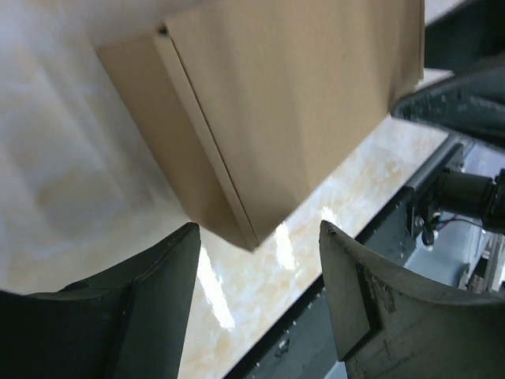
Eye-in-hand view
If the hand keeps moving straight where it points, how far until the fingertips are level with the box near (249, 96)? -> Approx. 1.6 centimeters.
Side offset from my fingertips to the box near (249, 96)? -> 0.4 centimeters left.
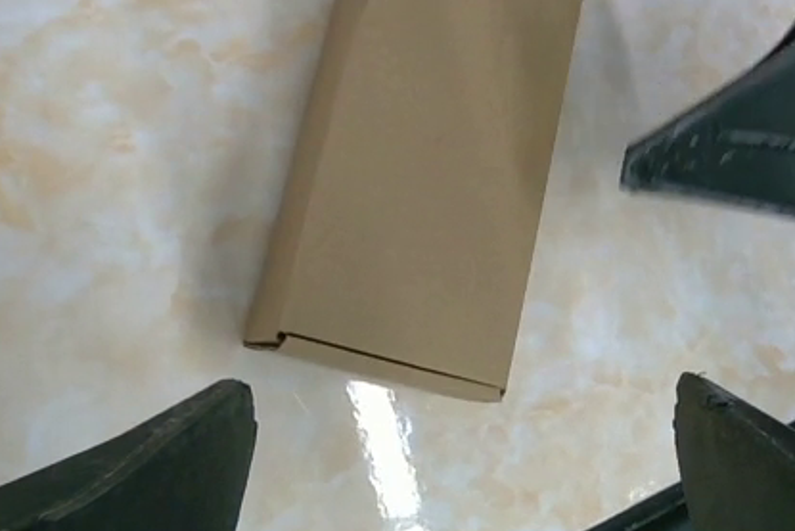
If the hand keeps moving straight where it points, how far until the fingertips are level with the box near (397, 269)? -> Approx. 10.0 centimeters.
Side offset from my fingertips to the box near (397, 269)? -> 2.3 centimeters left.
